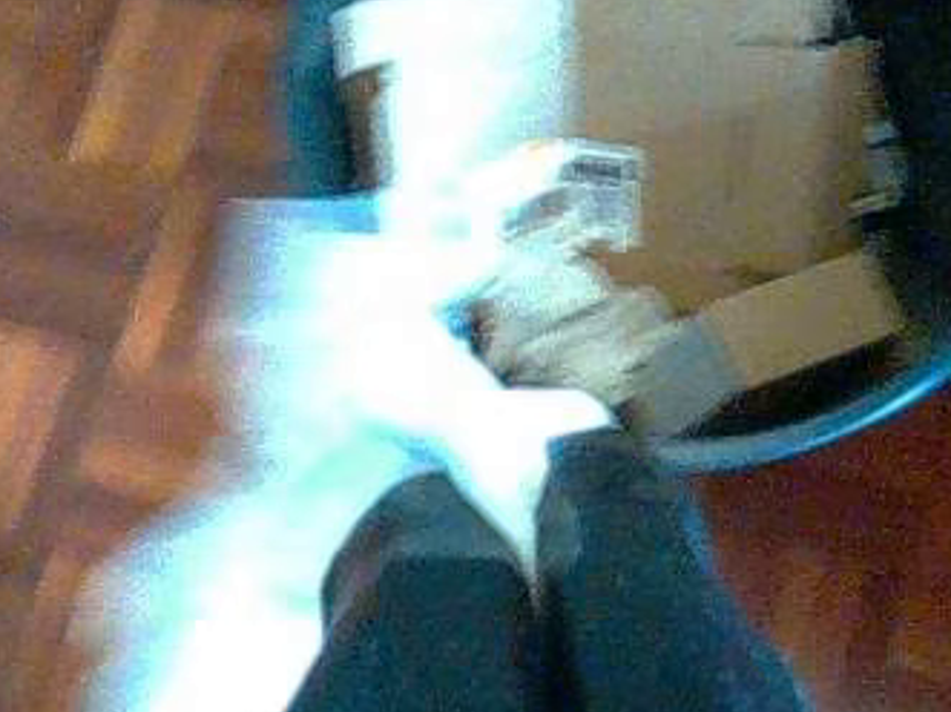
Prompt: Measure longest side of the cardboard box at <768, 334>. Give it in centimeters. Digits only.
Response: 12.0

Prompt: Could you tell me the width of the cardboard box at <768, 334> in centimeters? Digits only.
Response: 4.0

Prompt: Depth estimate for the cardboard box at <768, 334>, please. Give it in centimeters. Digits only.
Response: 49.0

